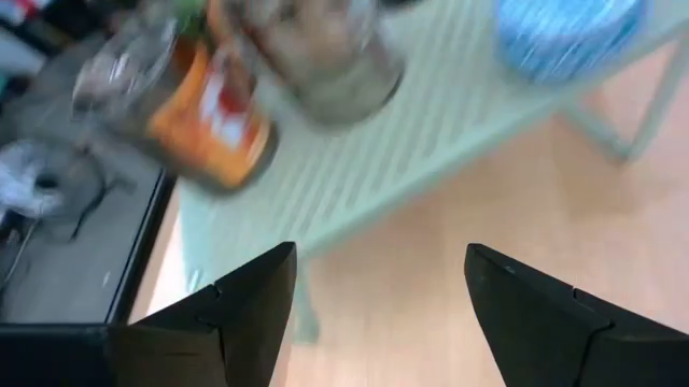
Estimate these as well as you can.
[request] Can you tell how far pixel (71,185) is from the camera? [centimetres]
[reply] 202.1 cm
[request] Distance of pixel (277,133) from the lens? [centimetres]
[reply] 24.5 cm
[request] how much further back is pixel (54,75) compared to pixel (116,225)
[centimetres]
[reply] 147.5 cm
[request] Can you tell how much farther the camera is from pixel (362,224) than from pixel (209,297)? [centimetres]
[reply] 12.1 cm
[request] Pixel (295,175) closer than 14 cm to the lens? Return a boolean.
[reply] false
